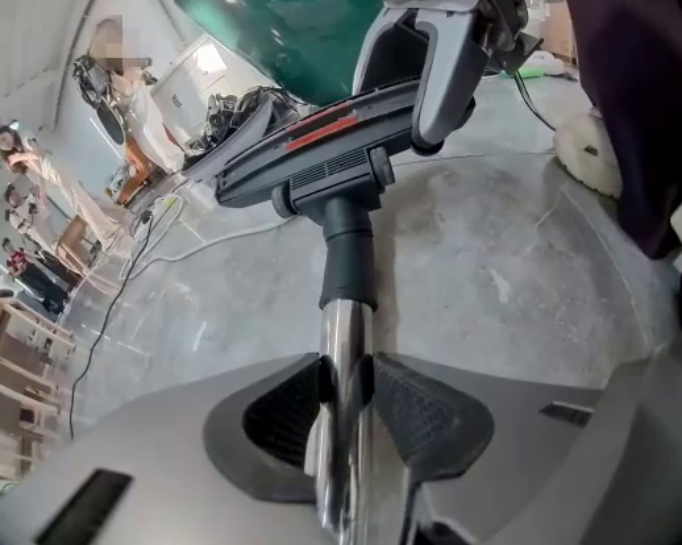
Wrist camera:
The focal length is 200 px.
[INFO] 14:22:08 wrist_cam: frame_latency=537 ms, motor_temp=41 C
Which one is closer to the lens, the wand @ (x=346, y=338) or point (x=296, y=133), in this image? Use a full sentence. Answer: The wand @ (x=346, y=338) and point (x=296, y=133) differ in depth, and the closer of them is the wand @ (x=346, y=338).
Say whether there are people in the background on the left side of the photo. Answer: Yes, there are several
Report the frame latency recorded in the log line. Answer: The recorded frame latency is 537 ms.
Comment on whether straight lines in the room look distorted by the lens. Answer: Yes, the wide-angle lens makes the room look curved and tilted, especially toward the edges.
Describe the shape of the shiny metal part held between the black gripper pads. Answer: A long, straight cylinder
